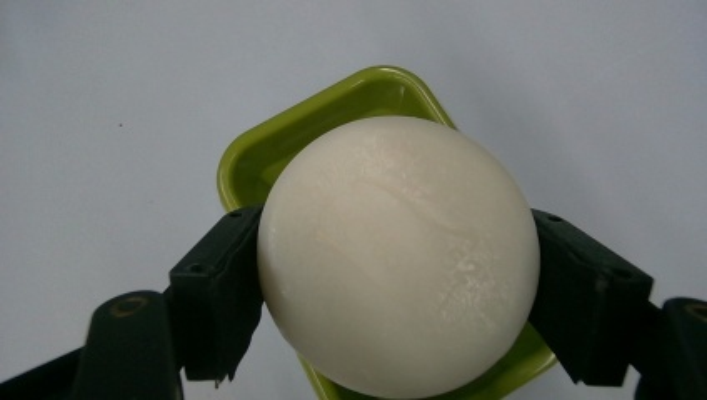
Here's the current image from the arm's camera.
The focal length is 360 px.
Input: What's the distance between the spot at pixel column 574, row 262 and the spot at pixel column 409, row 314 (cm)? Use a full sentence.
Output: distance from the spot at pixel column 574, row 262 to the spot at pixel column 409, row 314 is roughly 3.4 centimeters
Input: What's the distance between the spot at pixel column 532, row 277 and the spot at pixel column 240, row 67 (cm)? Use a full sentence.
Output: distance from the spot at pixel column 532, row 277 to the spot at pixel column 240, row 67 is roughly 17.4 centimeters
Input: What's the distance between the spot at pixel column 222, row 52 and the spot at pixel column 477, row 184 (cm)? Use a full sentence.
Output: distance from the spot at pixel column 222, row 52 to the spot at pixel column 477, row 184 is roughly 17.1 centimeters
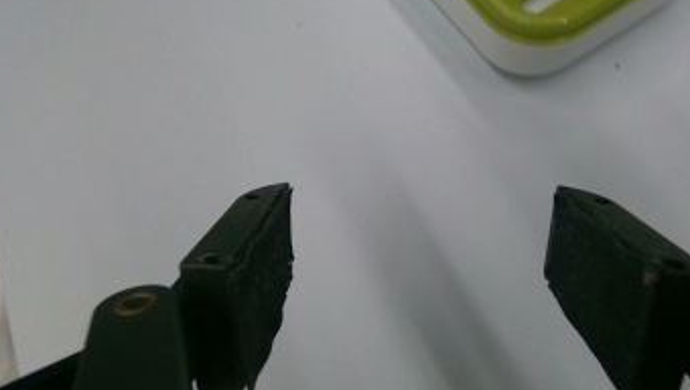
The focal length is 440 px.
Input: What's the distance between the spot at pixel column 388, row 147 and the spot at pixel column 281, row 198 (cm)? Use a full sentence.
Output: distance from the spot at pixel column 388, row 147 to the spot at pixel column 281, row 198 is roughly 9.0 centimeters
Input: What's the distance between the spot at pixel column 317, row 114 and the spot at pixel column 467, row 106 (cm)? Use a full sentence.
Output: distance from the spot at pixel column 317, row 114 to the spot at pixel column 467, row 106 is roughly 6.3 centimeters
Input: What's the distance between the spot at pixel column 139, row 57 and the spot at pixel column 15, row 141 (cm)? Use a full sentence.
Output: distance from the spot at pixel column 139, row 57 to the spot at pixel column 15, row 141 is roughly 6.9 centimeters
